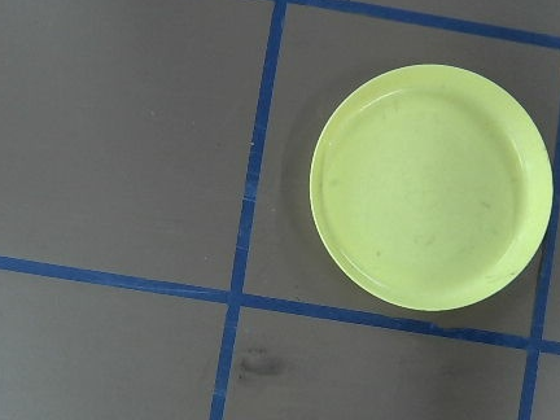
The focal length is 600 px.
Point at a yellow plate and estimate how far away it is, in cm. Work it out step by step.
Pixel: (432, 173)
Endpoints: (431, 65), (431, 309)
Apparent size = 309 - 65 = 244 px
True size ≈ 18.3 cm
Depth = focal length * true size / apparent size = 600 * 18.3 / 244 = 45.0 cm
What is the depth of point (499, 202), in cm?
46.3
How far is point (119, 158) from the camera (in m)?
0.458
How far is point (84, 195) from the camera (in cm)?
45.7
